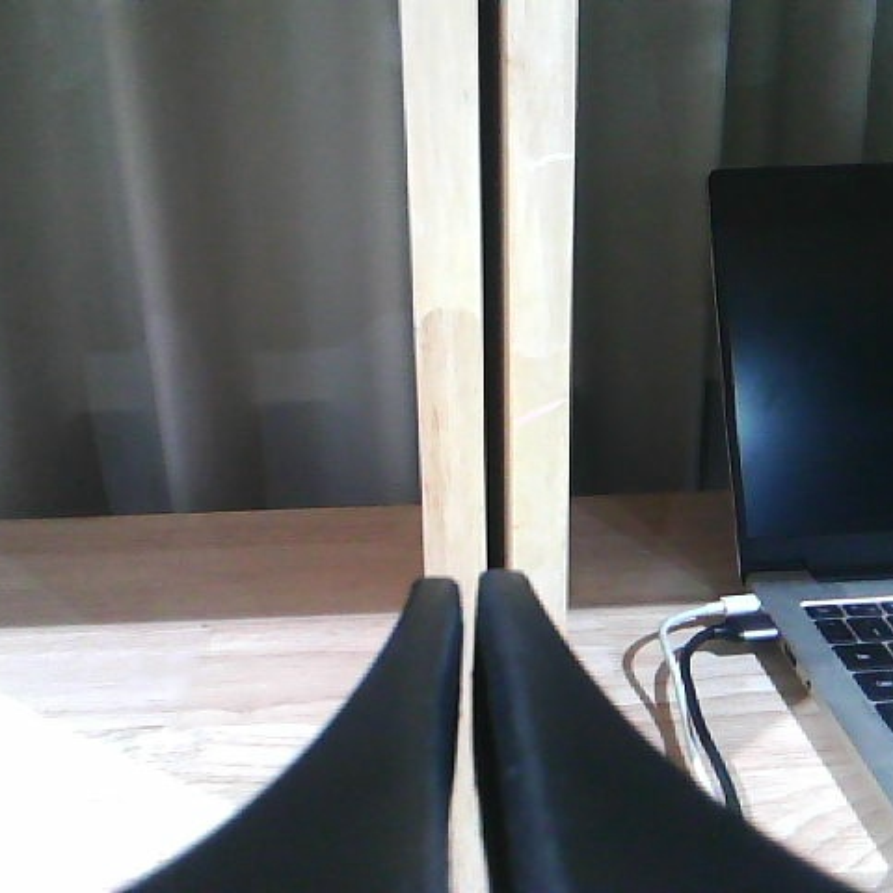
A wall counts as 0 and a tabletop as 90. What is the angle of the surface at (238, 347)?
1 degree
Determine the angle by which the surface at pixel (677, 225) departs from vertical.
2 degrees
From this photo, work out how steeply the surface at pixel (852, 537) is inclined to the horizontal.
65 degrees
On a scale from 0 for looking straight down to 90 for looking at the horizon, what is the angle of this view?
68 degrees
